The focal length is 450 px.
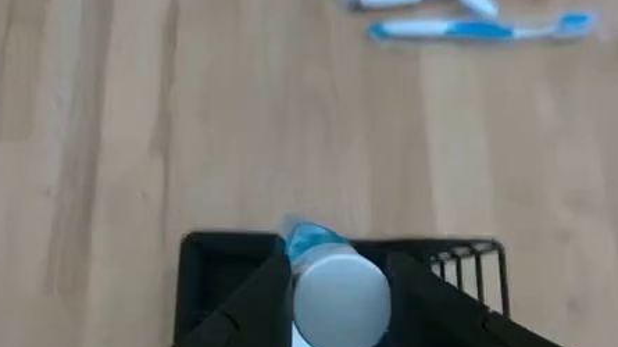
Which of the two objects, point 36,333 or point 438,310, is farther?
point 36,333

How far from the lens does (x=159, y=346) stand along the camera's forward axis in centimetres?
27.1

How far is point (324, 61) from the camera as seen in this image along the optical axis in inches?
13.56

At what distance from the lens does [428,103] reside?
0.347m

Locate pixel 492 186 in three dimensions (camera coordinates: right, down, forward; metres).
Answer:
(0.135, 0.010, 0.335)

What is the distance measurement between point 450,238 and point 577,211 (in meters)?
0.105

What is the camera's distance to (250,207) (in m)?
0.304

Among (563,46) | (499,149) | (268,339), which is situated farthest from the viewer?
(563,46)

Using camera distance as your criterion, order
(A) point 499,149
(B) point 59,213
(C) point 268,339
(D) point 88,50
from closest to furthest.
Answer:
(C) point 268,339, (B) point 59,213, (D) point 88,50, (A) point 499,149

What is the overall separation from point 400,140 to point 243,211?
0.415 feet

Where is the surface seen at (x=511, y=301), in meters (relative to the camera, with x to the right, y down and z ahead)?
(0.142, 0.090, 0.313)

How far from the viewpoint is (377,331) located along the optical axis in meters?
0.092

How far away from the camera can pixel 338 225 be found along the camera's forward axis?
31.0cm

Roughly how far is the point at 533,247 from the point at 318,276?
287 mm

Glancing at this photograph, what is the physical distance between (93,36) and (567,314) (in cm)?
39.3

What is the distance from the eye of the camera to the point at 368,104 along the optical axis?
13.37 inches

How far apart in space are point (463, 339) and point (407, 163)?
0.273m

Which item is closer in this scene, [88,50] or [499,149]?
[88,50]

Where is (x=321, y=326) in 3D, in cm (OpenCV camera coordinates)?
(0.3, 3.1, 9.0)

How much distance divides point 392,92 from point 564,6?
0.592ft

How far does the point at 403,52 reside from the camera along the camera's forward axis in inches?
14.03

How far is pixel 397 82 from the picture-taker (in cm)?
34.9
